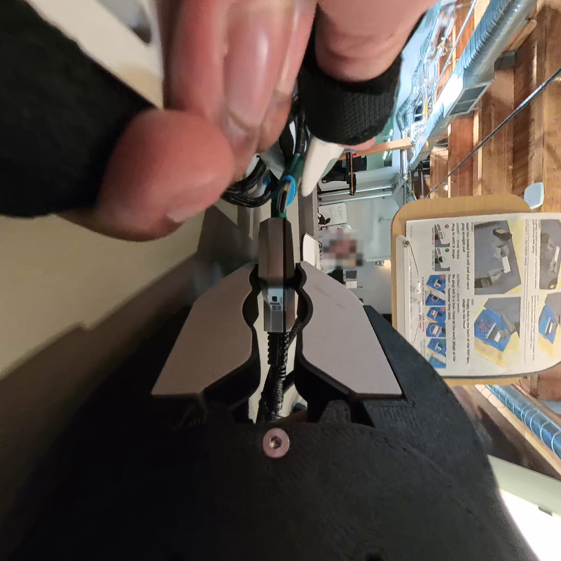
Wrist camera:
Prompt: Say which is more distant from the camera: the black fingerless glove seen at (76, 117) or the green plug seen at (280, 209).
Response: The green plug

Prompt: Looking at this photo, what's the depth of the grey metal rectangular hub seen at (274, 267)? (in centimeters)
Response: About 11.6 centimeters

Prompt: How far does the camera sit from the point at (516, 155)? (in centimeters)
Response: About 340.0 centimeters

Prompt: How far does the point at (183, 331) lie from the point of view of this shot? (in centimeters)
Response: About 8.3 centimeters

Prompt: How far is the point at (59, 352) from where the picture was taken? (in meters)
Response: About 0.065 meters

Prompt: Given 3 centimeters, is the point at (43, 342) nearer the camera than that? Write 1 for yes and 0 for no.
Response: 0

